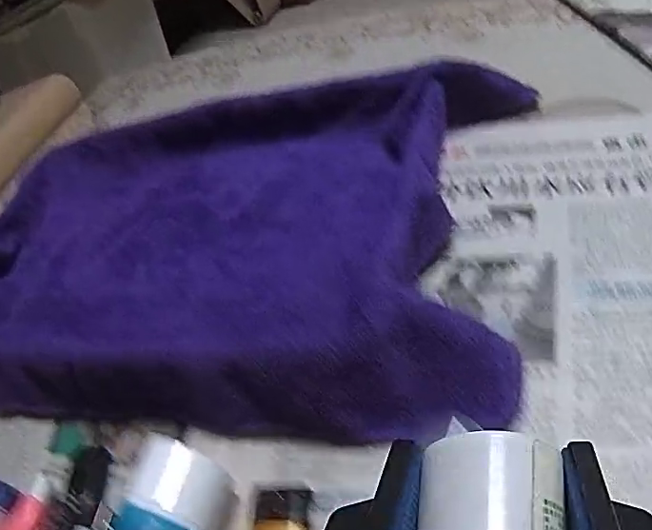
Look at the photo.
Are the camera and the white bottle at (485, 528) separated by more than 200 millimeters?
no
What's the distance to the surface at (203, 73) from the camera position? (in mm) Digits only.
564
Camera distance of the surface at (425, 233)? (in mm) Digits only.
246
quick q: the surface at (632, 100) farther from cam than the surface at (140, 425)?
yes
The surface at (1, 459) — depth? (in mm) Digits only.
268
